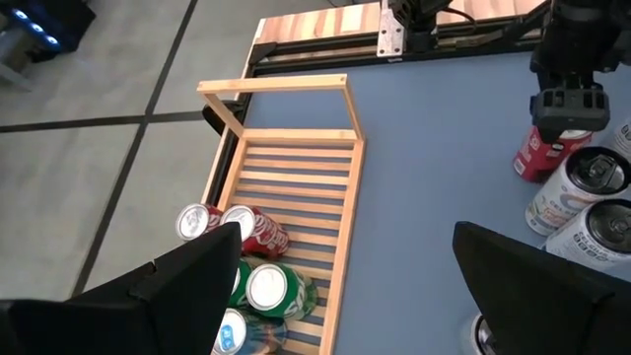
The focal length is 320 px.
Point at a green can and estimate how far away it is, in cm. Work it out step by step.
Pixel: (281, 291)
Opposite edges: (278, 317), (285, 267)
Size in pixels = √((285 - 278)² + (317 - 267)²) = 50 px
Actual size ≈ 6.0 cm
Depth = focal length × actual size / size in pixels = 320 × 6.0 / 50 = 38.4 cm
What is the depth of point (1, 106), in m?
2.694
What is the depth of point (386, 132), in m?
0.581
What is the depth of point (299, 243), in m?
0.530
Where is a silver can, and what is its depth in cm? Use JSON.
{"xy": [588, 180], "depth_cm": 31.5}
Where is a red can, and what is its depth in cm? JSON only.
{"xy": [263, 236], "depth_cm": 44.6}
